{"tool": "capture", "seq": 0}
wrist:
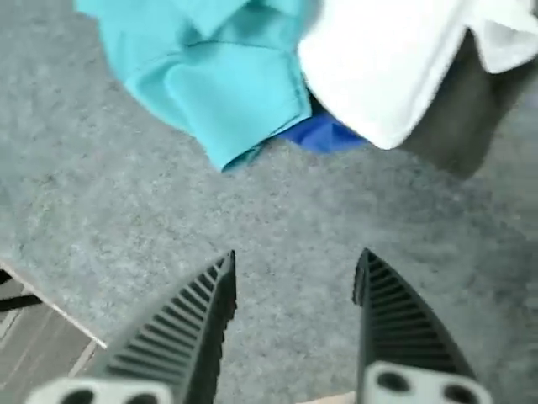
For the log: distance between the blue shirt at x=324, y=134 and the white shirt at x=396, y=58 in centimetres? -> 7.0 cm.
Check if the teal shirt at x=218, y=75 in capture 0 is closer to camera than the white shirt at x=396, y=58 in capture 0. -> Nope.
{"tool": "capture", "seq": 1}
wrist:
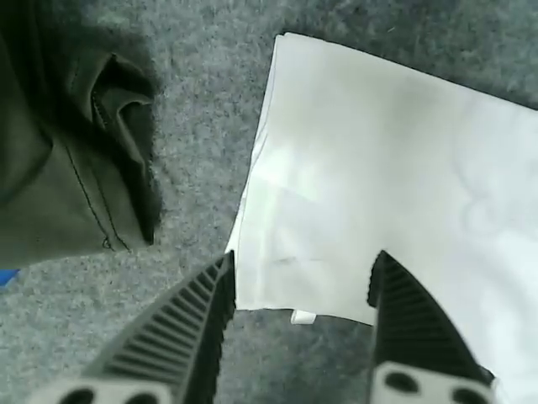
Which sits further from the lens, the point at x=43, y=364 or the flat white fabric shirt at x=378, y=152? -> The point at x=43, y=364.
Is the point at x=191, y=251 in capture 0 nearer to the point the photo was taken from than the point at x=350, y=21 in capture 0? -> Nope.
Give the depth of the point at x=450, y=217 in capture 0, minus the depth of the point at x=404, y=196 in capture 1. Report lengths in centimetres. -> 4.7 cm.
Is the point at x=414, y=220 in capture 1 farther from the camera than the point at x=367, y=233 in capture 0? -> Nope.
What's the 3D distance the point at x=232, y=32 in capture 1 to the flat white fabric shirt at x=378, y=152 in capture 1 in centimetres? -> 8.3 cm.
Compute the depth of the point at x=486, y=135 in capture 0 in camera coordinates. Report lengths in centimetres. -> 22.0 cm.
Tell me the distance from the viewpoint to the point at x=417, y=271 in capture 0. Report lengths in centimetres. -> 23.6 cm.
